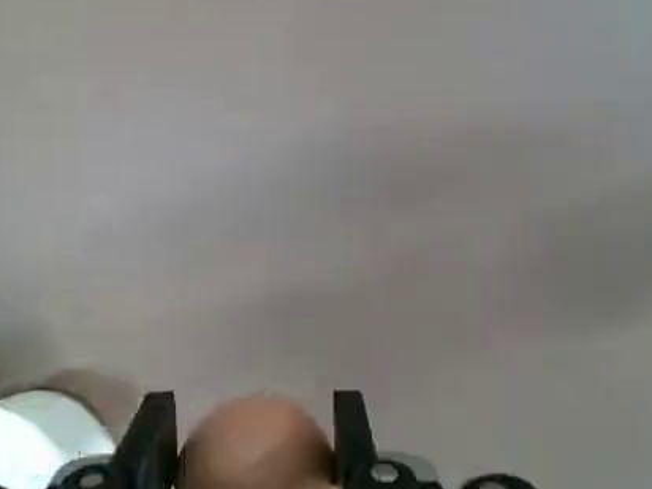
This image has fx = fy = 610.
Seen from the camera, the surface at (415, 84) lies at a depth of 27 cm.
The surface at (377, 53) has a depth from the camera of 27 cm.
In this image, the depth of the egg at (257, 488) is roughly 14 cm.
